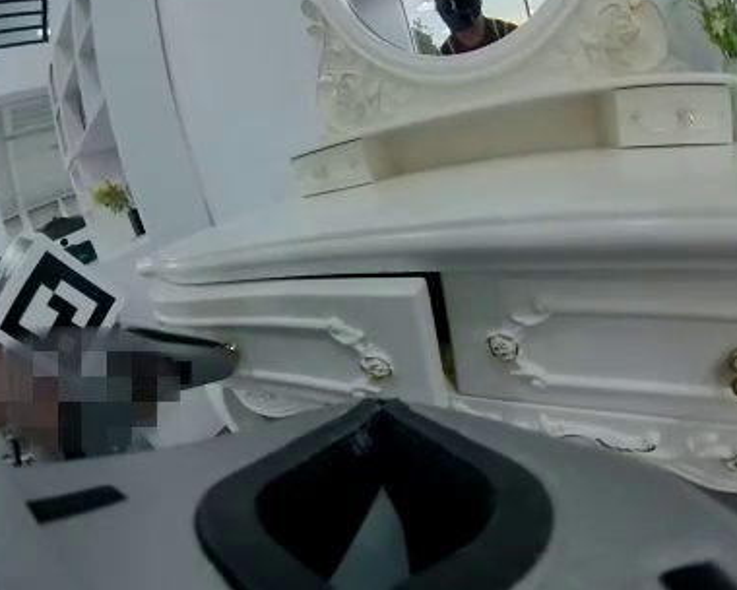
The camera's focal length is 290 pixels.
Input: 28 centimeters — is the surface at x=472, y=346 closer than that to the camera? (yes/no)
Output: Yes.
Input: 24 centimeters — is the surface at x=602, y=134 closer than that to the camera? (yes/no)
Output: No.
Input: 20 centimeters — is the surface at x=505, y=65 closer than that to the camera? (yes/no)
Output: No.
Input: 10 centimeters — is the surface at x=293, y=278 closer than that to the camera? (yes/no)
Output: No.
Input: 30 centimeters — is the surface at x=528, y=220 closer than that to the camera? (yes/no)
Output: Yes.
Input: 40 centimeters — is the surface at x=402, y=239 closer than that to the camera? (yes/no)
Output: Yes.
